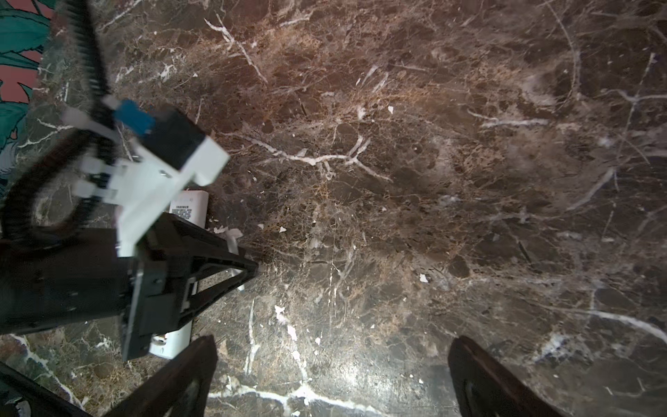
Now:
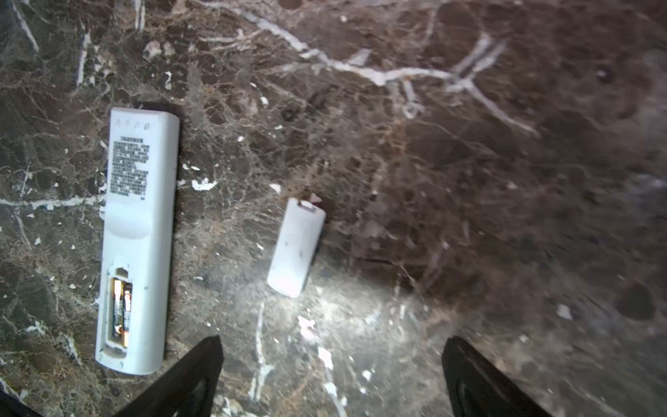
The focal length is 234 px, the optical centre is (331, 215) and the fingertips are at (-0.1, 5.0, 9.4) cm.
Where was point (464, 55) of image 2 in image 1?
[352, 146]
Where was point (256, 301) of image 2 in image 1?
[249, 300]
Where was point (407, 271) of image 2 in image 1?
[335, 266]
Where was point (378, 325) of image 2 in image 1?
[321, 304]
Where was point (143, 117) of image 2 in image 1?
[189, 194]
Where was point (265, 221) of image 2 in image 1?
[255, 247]
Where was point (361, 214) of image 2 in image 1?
[308, 235]
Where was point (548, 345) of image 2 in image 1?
[419, 301]
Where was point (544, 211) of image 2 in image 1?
[402, 220]
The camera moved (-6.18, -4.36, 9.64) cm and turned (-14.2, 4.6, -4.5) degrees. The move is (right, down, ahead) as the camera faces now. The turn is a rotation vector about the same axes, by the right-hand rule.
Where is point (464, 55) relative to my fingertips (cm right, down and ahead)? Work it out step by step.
Match in image 1: (352, 146)
Lens distortion: small
Corrected for the turn = (352, 146) rotated by (14.2, -4.6, 4.5) degrees = (343, 78)
Shift in x = 343 - 464 = -121 px
Pixels from centre = 343 - 331 = 12 px
Depth = (focal length * move right - pixels from centre * move ahead) / shift = (234 * (-6.18) - 12 * 9.64) / (-121) = (-1446.12 - 115.68) / (-121) = -1561.8 / (-121) = 12.9 cm
Right of the camera: about 7.3 cm
Down from the camera: about -8.3 cm
Offset = (right, down, depth) - fingertips = (7.3, -8.3, 12.9) - (-0.1, 5.0, 9.4) = (7.4, -13.3, 3.5) cm
If I closed now, would that point be between the fingertips? no
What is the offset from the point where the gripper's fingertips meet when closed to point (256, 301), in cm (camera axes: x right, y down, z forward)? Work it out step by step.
Match in image 1: (249, 300)
Lens distortion: small
Corrected for the turn = (249, 300) rotated by (14.2, -4.6, 4.5) degrees = (228, 233)
Shift in y = 233 - 301 = -68 px
Pixels from centre = 233 - 215 = 18 px
Depth = (focal length * move down - pixels from centre * move ahead) / shift = (234 * (-4.36) - 18 * 9.64) / (-68) = (-1020.24 - 173.52) / (-68) = -1193.76 / (-68) = 17.6 cm
Right of the camera: about -5.6 cm
Down from the camera: about 6.0 cm
Offset = (right, down, depth) - fingertips = (-5.6, 6.0, 17.6) - (-0.1, 5.0, 9.4) = (-5.5, 1.0, 8.2) cm
If I closed now, would that point be between the fingertips? no
